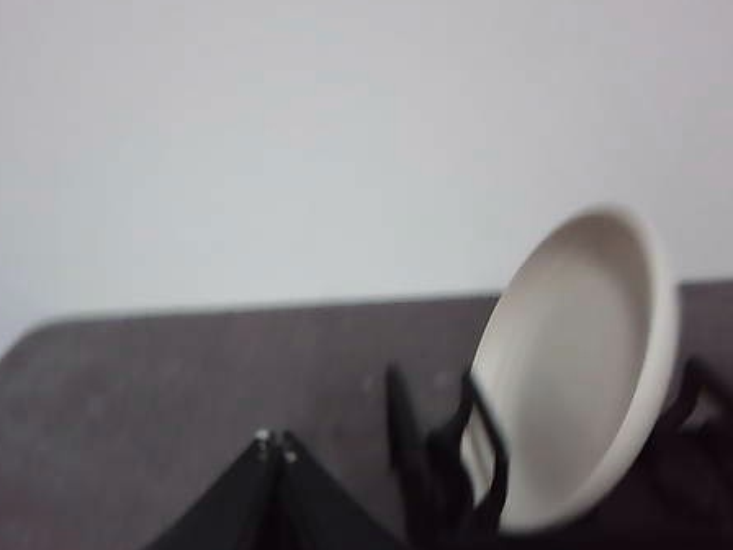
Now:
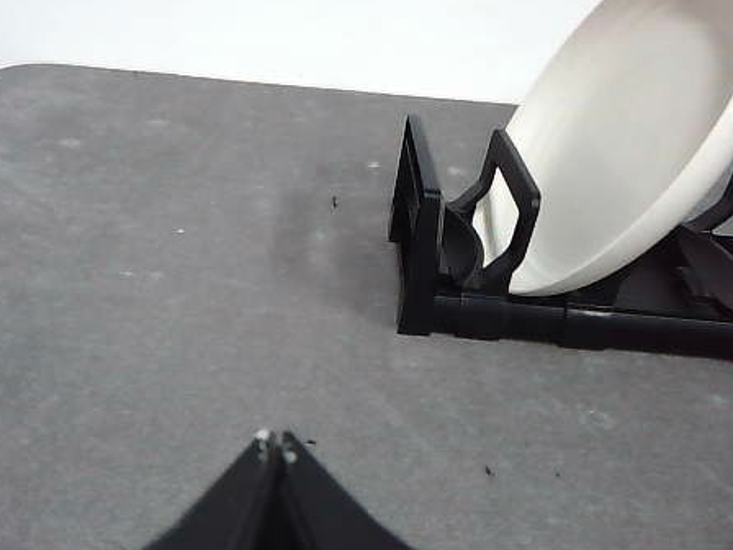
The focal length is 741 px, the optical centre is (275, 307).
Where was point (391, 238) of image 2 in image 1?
[392, 466]
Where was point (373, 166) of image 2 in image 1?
[368, 385]
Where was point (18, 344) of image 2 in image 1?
out of view
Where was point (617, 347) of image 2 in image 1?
out of view
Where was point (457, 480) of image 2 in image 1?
out of view
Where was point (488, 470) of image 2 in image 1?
out of view
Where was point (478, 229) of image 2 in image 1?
[467, 458]
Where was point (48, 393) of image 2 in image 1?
out of view
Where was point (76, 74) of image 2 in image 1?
[94, 325]
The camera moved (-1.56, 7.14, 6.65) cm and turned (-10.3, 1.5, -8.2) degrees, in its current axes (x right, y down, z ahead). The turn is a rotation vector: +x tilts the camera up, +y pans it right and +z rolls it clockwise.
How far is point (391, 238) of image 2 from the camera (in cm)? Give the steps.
Match in image 1: (392, 466)
Lens distortion: small
Without the rotation = (392, 466) rotated by (10.3, -1.5, 8.2) degrees = (356, 344)
Parallax in y = 344 − 238 = 106 px
Pixels from centre = 344 − 307 = 37 px
Depth = (focal length × move down − pixels from centre × move ahead) ÷ parallax = (741 × 7.14 − 37 × 6.65) ÷ 106 = (5290.74 − 246.05) ÷ 106 = 5044.69 ÷ 106 = 47.6 cm
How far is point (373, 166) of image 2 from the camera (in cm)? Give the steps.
Match in image 1: (368, 385)
Lens distortion: small
Without the rotation = (368, 385) rotated by (10.3, -1.5, 8.2) degrees = (346, 263)
Parallax in y = 263 − 166 = 97 px
Pixels from centre = 263 − 307 = -44 px
Depth = (focal length × move down − pixels from centre × move ahead) ÷ parallax = (741 × 7.14 − (-44) × 6.65) ÷ 97 = (5290.74 − (-292.6)) ÷ 97 = 5583.34 ÷ 97 = 57.6 cm
